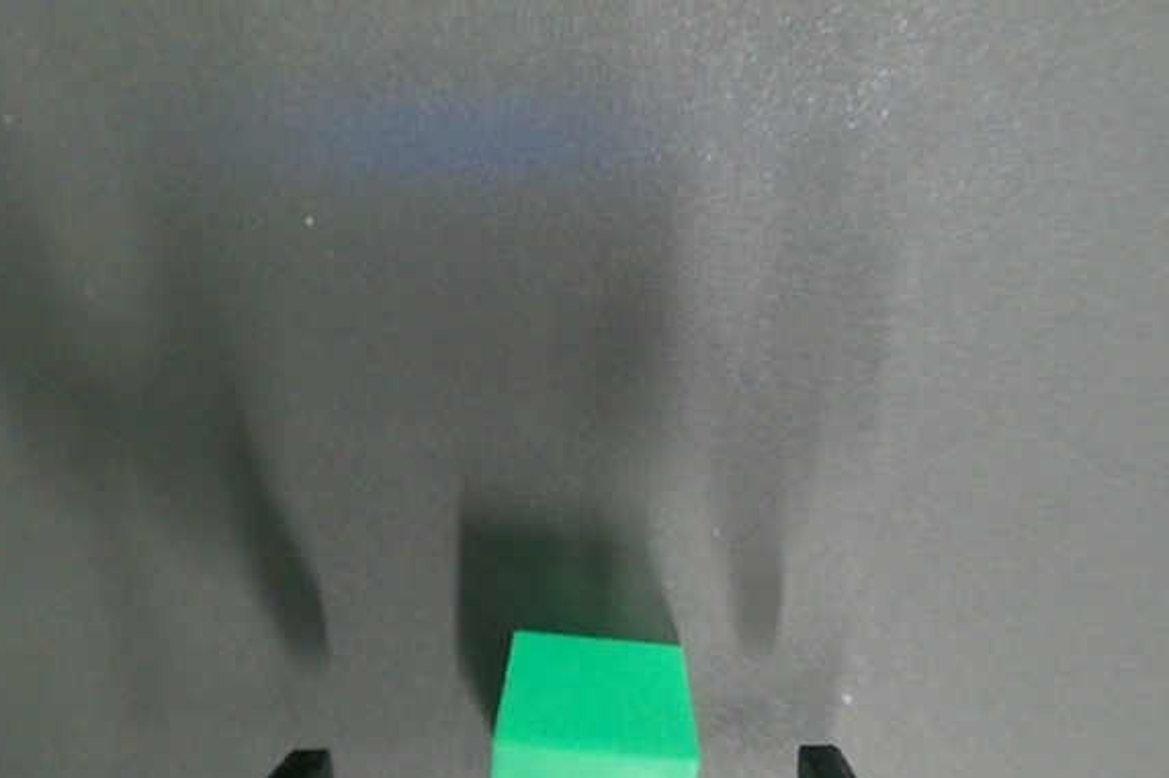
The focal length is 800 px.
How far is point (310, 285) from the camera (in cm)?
13.7
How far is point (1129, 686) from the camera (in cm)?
17.2
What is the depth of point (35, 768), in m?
0.173
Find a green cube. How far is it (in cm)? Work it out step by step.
Position in the image: (588, 768)
Opposite edges: (493, 763), (699, 777)
Apparent size = √((699 − 493)² + (777 − 763)²) = 206 px
True size ≈ 3.3 cm
Distance from the camera = focal length × true size ÷ apparent size = 800 × 3.3 ÷ 206 = 12.8 cm
